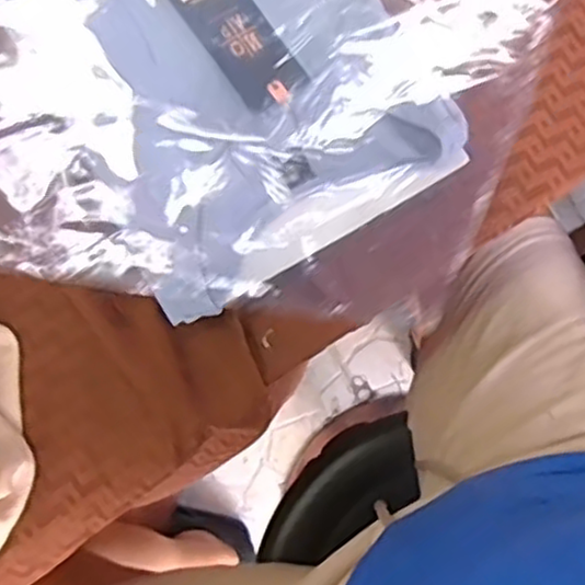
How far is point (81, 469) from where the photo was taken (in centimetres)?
47.9

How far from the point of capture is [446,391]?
1.883 feet

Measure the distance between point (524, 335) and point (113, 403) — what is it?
0.293 meters

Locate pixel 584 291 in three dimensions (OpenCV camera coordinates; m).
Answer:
(0.228, 0.000, 0.572)

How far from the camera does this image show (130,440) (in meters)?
0.480

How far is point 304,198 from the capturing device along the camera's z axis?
474mm

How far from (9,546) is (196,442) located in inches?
4.88

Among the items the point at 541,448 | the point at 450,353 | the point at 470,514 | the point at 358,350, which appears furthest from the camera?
the point at 358,350

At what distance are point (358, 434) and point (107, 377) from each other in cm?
24.6

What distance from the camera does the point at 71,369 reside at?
484 mm

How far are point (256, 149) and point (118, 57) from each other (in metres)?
0.098

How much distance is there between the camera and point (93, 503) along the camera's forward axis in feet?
1.560

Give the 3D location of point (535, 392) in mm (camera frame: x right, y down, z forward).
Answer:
(176, 73, 534)

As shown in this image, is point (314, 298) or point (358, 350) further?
point (358, 350)

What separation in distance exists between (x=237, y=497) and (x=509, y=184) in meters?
0.731

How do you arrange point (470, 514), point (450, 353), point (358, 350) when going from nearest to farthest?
point (470, 514) < point (450, 353) < point (358, 350)

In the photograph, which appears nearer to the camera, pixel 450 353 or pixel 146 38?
pixel 146 38

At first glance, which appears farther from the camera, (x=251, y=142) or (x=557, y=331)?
(x=557, y=331)

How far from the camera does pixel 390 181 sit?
47.2cm

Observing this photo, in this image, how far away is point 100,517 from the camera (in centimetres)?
47.7

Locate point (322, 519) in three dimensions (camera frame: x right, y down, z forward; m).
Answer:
(0.026, 0.188, 0.628)

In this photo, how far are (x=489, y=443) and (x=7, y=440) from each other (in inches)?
12.49

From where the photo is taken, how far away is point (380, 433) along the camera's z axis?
2.086 ft
